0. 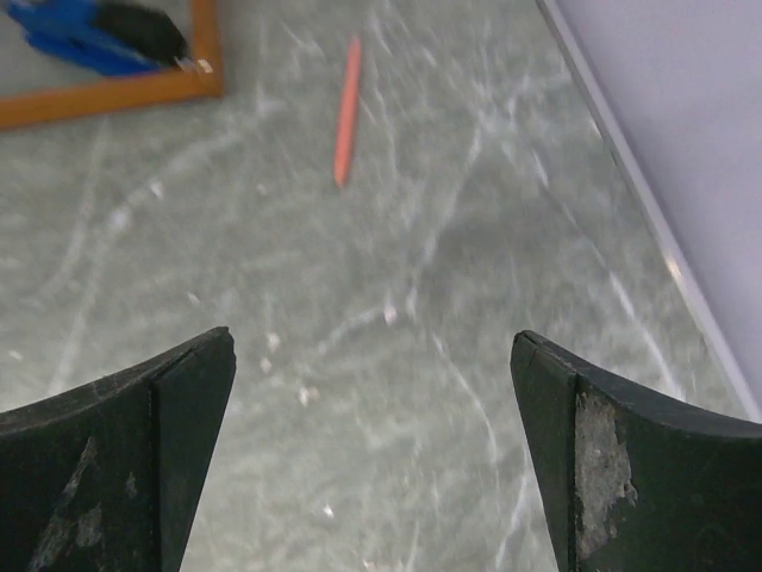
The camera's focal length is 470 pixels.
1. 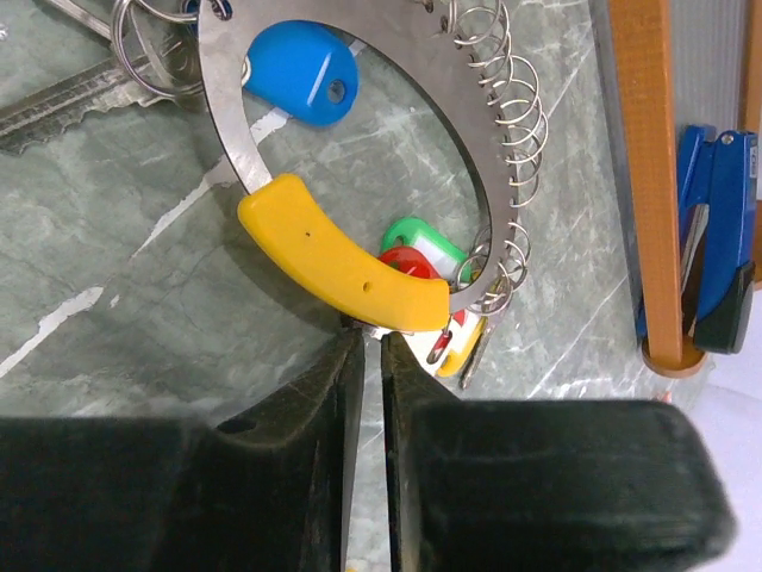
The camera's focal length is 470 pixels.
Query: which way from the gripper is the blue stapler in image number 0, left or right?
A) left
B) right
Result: A
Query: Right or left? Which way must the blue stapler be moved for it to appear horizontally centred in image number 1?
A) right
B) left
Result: B
